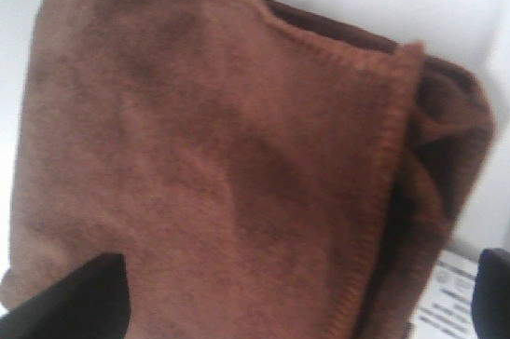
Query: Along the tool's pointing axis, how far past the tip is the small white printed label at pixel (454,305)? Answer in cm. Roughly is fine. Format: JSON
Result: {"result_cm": 2}
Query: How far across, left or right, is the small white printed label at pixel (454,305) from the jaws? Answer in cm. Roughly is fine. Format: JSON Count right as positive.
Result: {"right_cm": 5}
